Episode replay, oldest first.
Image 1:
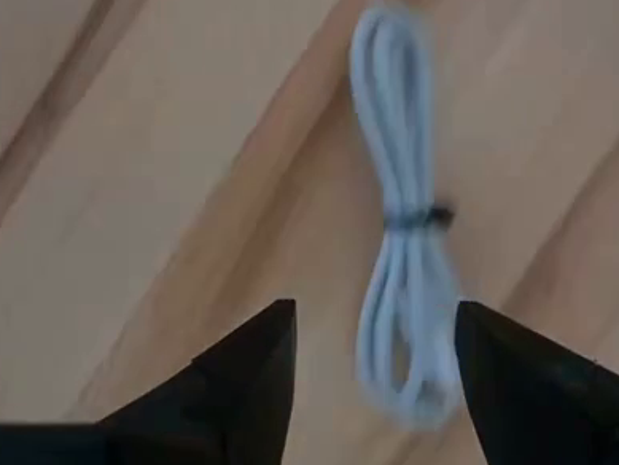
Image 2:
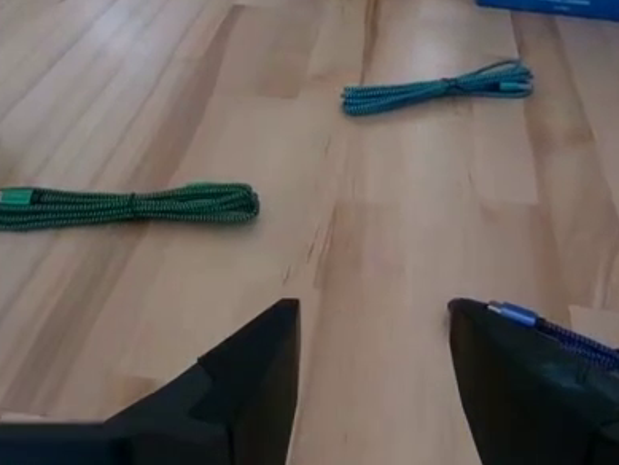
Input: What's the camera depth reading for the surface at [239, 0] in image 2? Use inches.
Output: 21.2
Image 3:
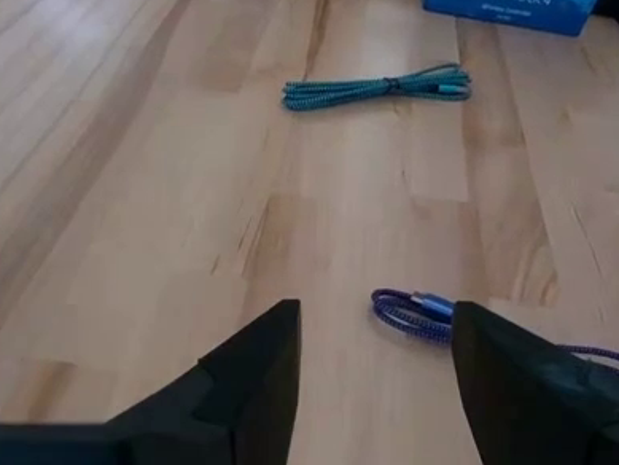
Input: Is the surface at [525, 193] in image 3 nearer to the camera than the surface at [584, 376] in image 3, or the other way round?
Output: surface at [584, 376] in image 3
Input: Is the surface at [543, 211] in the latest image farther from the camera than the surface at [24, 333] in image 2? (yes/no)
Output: yes
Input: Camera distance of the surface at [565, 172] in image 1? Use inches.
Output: 6.2
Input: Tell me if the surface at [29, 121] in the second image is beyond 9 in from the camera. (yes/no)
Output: yes
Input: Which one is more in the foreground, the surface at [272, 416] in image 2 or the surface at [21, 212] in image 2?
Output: surface at [272, 416] in image 2
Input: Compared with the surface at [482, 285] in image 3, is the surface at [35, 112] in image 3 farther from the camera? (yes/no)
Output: yes
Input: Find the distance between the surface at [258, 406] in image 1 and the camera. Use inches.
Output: 2.9
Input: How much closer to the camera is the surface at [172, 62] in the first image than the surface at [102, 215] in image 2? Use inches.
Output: 7.0
